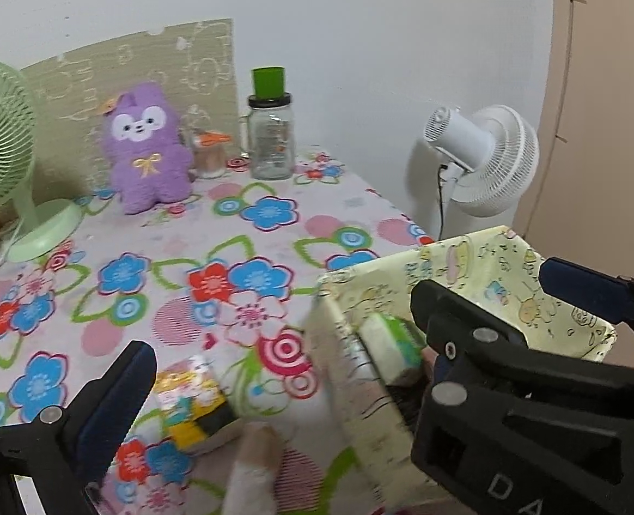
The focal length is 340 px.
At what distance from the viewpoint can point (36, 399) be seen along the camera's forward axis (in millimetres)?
222

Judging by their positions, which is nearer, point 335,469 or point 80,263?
point 335,469

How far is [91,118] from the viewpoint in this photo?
47.8 centimetres

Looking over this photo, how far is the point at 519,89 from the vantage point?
0.879m

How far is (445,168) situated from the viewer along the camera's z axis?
73.4 cm

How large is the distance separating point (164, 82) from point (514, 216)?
1314 mm

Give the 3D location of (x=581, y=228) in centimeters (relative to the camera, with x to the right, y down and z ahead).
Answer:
(94.3, -9.5, 91.4)

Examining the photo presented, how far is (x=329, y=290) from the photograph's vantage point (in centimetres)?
22.0

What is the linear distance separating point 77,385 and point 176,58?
1.797 ft

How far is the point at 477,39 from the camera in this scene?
28.12 inches

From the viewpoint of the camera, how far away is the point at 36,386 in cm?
23.3

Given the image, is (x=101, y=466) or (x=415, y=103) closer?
(x=101, y=466)

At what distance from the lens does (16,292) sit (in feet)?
1.080

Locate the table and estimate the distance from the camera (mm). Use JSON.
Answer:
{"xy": [191, 249], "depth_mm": 413}

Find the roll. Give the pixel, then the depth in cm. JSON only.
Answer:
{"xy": [251, 489], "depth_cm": 18.7}

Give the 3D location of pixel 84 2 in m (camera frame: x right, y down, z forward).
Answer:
(-0.390, -0.440, 0.342)

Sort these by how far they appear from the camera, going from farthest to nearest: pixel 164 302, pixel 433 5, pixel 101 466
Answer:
pixel 433 5, pixel 164 302, pixel 101 466

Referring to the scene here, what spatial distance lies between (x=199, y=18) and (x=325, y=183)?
0.389 metres

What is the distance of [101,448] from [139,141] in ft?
1.655
